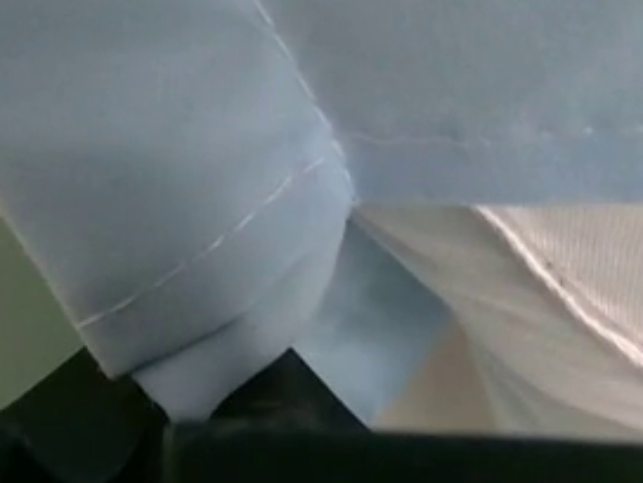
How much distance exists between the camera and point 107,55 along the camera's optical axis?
0.09 metres

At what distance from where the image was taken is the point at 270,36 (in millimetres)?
97

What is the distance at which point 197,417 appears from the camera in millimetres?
85

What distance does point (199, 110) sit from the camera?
0.10 m

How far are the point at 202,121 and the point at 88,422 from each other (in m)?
0.03

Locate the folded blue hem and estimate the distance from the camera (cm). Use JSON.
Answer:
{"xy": [192, 282], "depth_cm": 9.8}

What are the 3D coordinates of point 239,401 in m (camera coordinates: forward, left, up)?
(0.088, 0.008, -0.015)

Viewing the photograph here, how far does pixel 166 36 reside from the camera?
3.73 inches

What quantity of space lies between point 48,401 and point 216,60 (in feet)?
0.12

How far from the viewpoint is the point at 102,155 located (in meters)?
0.10

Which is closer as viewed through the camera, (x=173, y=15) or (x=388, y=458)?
(x=388, y=458)

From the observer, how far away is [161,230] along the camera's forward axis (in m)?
0.10

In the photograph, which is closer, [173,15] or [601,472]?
[601,472]

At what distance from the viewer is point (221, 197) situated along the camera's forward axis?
98mm

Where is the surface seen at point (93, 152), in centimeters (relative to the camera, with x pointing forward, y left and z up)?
(9.5, 2.4, 0.9)

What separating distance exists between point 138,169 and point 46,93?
1.3 centimetres
